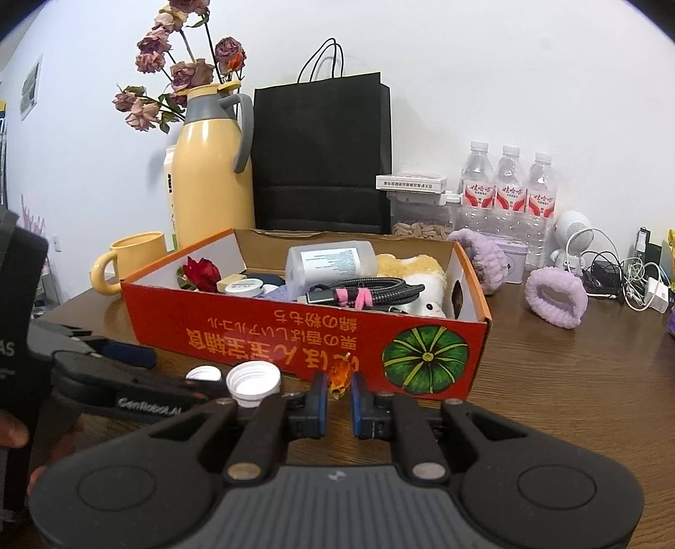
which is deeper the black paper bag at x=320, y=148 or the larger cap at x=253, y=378 black paper bag
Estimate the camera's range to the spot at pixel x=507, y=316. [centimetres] 35
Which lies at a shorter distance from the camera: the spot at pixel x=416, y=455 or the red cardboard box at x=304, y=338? spot at pixel x=416, y=455
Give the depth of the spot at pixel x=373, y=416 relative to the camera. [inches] 4
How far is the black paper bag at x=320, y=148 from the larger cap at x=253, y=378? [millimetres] 421
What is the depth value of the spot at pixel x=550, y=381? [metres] 0.23
